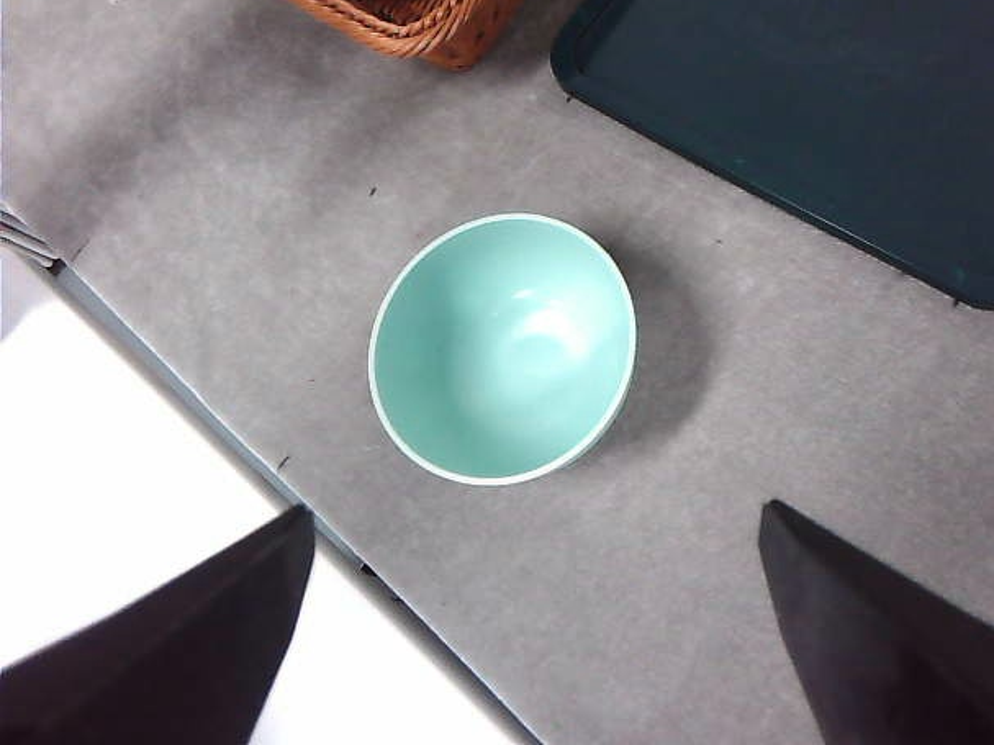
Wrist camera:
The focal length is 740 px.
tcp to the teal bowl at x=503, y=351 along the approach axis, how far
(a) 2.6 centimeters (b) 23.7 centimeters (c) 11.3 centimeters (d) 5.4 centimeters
(b) 23.7 centimeters
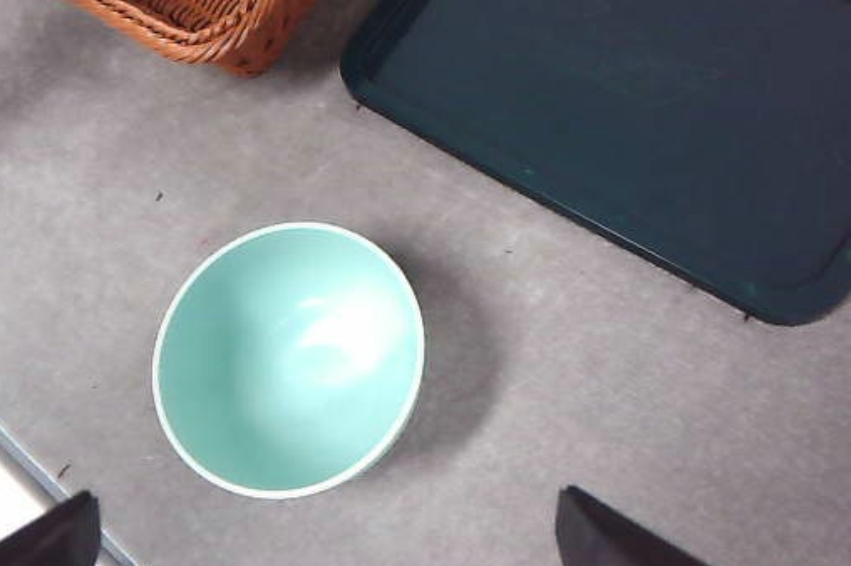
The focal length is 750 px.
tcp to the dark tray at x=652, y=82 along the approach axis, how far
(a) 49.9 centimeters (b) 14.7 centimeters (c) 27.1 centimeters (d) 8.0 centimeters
(c) 27.1 centimeters
